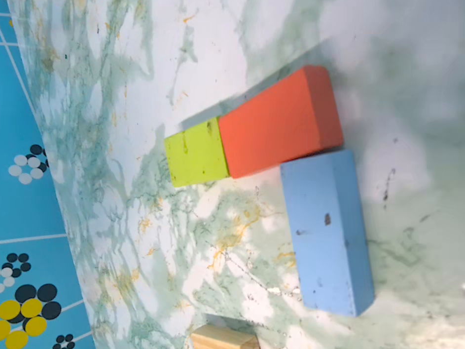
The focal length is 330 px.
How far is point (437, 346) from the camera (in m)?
0.12
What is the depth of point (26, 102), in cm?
57.8
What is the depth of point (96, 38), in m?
0.29
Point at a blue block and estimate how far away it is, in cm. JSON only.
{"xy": [328, 230], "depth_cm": 12.6}
